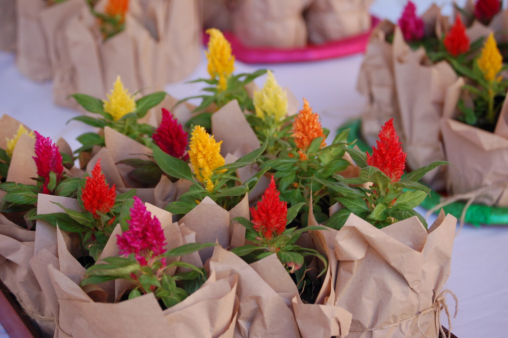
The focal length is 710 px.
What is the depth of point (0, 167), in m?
0.972
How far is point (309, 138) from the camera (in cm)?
85.1
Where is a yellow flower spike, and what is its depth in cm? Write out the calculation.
Location: (204, 156)
Edges: (199, 125), (211, 191)
Size in pixels = √((211 - 199)² + (191 - 125)²) = 67 px
True size ≈ 7.5 cm
Depth = focal length × true size / size in pixels = 710 × 7.5 / 67 = 79.5 cm
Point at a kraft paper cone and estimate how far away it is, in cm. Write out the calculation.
Location: (395, 273)
Edges: (348, 336), (441, 211)
Size in pixels = √((441 - 348)² + (336 - 211)²) = 156 px
True size ≈ 16.8 cm
Depth = focal length × true size / size in pixels = 710 × 16.8 / 156 = 76.5 cm
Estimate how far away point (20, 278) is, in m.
0.857
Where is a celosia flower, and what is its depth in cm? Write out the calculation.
Location: (142, 235)
Edges: (137, 197), (146, 265)
Size in pixels = √((146 - 137)² + (265 - 197)²) = 69 px
True size ≈ 6.6 cm
Depth = focal length × true size / size in pixels = 710 × 6.6 / 69 = 67.9 cm
